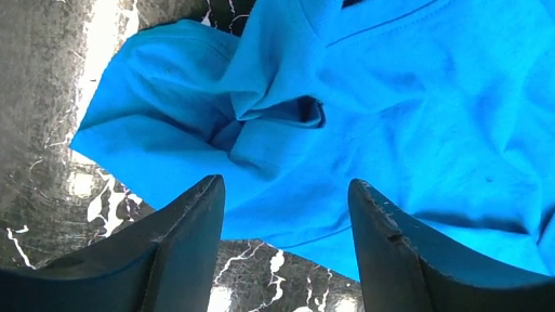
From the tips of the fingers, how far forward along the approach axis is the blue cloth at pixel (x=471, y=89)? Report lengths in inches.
4 inches forward.

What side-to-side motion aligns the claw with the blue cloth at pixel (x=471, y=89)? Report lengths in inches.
For the blue cloth at pixel (x=471, y=89): 4 inches right.

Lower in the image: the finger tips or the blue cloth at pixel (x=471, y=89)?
The finger tips are lower in the image.

